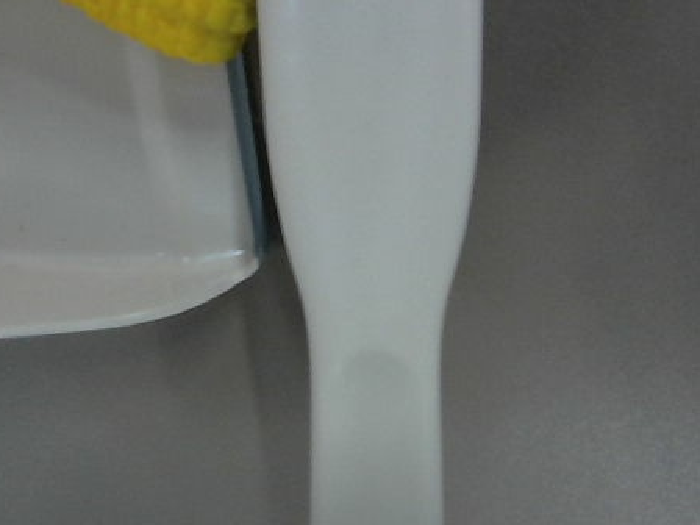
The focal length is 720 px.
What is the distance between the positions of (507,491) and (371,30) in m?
0.155

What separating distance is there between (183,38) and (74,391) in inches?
4.89

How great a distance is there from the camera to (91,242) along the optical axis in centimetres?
20.7

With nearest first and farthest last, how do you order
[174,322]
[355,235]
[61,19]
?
[355,235], [61,19], [174,322]

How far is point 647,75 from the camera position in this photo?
18.9 centimetres

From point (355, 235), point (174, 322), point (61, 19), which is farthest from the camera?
point (174, 322)

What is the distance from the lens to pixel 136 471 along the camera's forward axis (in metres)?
0.229

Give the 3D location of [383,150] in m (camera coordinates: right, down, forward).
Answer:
(0.006, -0.019, 0.121)

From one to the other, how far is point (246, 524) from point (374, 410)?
124 millimetres

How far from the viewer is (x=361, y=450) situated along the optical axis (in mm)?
129

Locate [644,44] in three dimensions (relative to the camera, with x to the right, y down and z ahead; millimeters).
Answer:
(75, -55, 187)

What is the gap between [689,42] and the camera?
0.186 meters

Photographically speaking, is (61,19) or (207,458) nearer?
(61,19)

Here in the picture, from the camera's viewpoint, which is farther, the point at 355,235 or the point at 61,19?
the point at 61,19

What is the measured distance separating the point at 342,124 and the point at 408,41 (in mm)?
17

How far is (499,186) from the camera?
0.199 metres

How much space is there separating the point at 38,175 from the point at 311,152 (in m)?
0.116

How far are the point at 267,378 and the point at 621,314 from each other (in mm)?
102

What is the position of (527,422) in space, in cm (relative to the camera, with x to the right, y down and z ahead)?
(5.2, 4.7, 21.5)

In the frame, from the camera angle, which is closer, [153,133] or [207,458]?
[153,133]

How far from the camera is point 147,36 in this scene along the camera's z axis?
0.155m

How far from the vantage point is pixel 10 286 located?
0.647 feet

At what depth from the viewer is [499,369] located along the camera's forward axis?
212 mm
